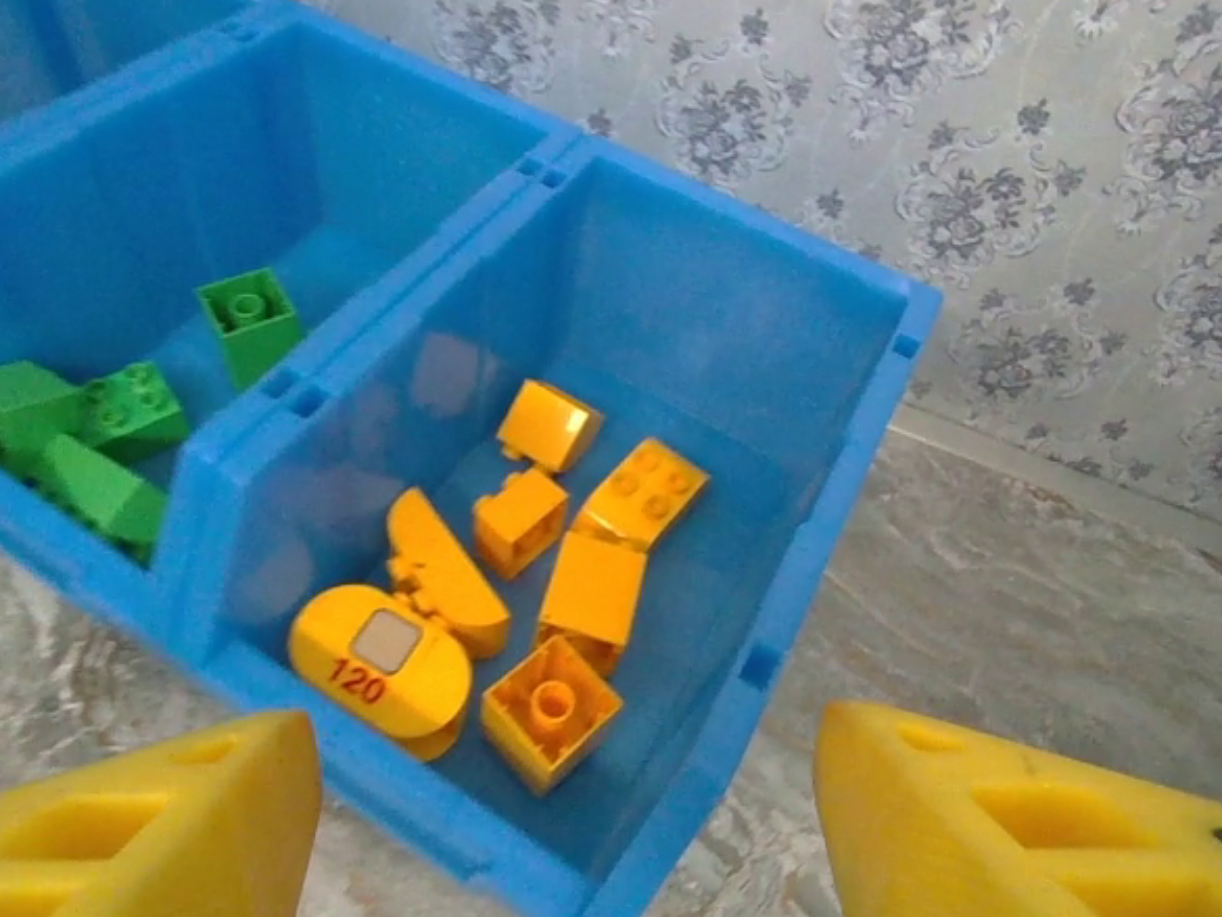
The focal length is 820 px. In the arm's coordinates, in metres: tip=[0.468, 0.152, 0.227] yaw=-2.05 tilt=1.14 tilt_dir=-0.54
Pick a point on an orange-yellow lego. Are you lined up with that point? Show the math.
Orange-yellow lego: pixel (519, 521)
Where the gripper would land if it went straight down: below the picture
Offset right in the picture: about 0.004 m
Offset up in the picture: about 0.140 m
Picture right, in the arm's axes = (cos(yaw), sin(yaw)) = (cos(-2.05), sin(-2.05)) = (-0.461, -0.887)
Picture up, in the arm's axes = (-sin(yaw), cos(yaw)) = (0.887, -0.461)
Move = offset right * picture right + offset up * picture up = 0.004 * (-0.461, -0.887) + 0.140 * (0.887, -0.461) = (0.122, -0.068) m
Target = tip + move = (0.468, 0.152) + (0.122, -0.068) = (0.590, 0.084) m
Distance to move = sqrt(0.122^2 + (-0.068)^2) = 0.140 m
Lined up (within 0.02 m)? 0.140 >= 0.02, so no
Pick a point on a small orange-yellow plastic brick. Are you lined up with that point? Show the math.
Small orange-yellow plastic brick: pixel (550, 709)
Where the gripper would land if it went straight down: below the picture
Offset right in the picture: about 0.015 m
Offset up in the picture: about 0.070 m
Picture right, in the arm's axes = (cos(yaw), sin(yaw)) = (cos(-2.05), sin(-2.05)) = (-0.461, -0.887)
Picture up, in the arm's axes = (-sin(yaw), cos(yaw)) = (0.887, -0.461)
Move = offset right * picture right + offset up * picture up = 0.015 * (-0.461, -0.887) + 0.070 * (0.887, -0.461) = (0.055, -0.046) m
Target = tip + move = (0.468, 0.152) + (0.055, -0.046) = (0.523, 0.106) m
Distance to move = sqrt(0.055^2 + (-0.046)^2) = 0.072 m
Lined up (within 0.02 m)? 0.072 >= 0.02, so no
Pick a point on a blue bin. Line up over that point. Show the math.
Blue bin: pixel (462, 247)
Where the gripper would land if it went straight down: below the picture
Offset right in the picture: about -0.023 m
Offset up in the picture: about 0.196 m
Picture right, in the arm's axes = (cos(yaw), sin(yaw)) = (cos(-2.05), sin(-2.05)) = (-0.461, -0.887)
Picture up, in the arm's axes = (-sin(yaw), cos(yaw)) = (0.887, -0.461)
Move = offset right * picture right + offset up * picture up = -0.023 * (-0.461, -0.887) + 0.196 * (0.887, -0.461) = (0.184, -0.070) m
Target = tip + move = (0.468, 0.152) + (0.184, -0.070) = (0.652, 0.082) m
Distance to move = sqrt(0.184^2 + (-0.070)^2) = 0.197 m
Lined up before the move (within 0.02 m)? 0.197 >= 0.02, so no
